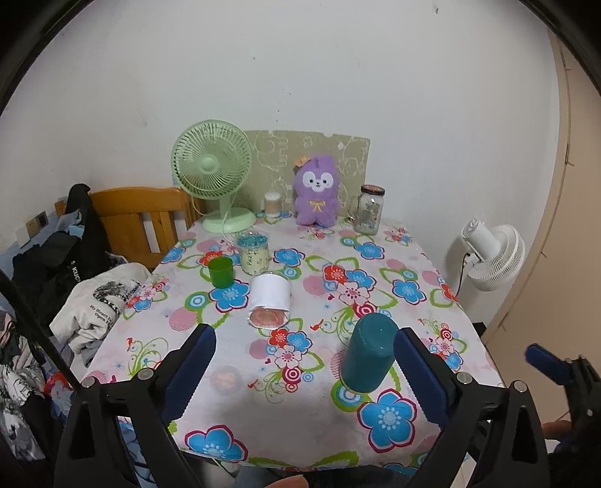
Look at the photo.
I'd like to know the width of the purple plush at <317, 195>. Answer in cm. Roughly 13.5 cm.
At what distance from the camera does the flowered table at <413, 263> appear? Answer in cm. Roughly 55.9 cm.
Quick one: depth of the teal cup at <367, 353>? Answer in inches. Roughly 8.8 in.
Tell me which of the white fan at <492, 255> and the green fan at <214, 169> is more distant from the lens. The white fan.
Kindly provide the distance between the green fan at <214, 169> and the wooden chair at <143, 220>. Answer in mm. Roughly 526 mm.
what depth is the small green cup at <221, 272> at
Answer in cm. Roughly 42.2 cm.
